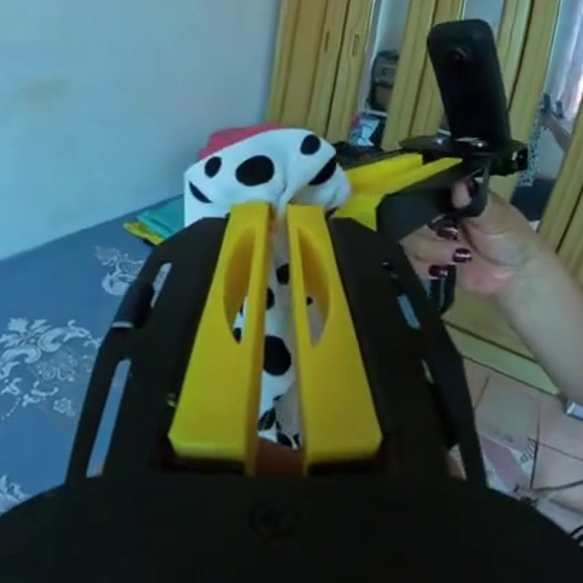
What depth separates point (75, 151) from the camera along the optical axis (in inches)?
52.37

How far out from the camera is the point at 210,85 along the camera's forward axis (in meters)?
1.773

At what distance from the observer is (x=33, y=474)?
717mm

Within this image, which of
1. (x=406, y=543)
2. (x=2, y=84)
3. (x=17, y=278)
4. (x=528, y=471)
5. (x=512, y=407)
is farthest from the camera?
(x=512, y=407)

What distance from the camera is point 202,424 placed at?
68mm

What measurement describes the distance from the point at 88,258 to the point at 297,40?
155.8cm

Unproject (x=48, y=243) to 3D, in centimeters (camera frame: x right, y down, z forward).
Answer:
(-95.5, -16.0, 138.6)

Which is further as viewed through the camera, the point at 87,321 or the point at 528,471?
the point at 528,471

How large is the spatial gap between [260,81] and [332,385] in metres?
2.345

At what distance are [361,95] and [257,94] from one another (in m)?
0.640

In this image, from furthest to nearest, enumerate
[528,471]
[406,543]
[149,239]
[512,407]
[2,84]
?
[512,407] → [528,471] → [149,239] → [2,84] → [406,543]

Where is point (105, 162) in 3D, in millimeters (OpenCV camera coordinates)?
(-772, -513, 1471)

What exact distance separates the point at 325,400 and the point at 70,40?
154.8cm

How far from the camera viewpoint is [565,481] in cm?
171.8

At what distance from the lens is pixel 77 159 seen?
53.19 inches

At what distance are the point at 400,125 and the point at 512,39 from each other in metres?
0.691

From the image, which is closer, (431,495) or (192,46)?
(431,495)

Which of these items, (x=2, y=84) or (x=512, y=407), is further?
(x=512, y=407)

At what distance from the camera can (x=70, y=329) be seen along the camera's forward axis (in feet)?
3.558

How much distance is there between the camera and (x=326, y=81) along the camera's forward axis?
6.195ft

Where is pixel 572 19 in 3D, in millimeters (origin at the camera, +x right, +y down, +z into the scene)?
(1250, -1101, 1193)

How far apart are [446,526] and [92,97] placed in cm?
163.7

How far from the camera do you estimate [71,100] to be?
1206 millimetres
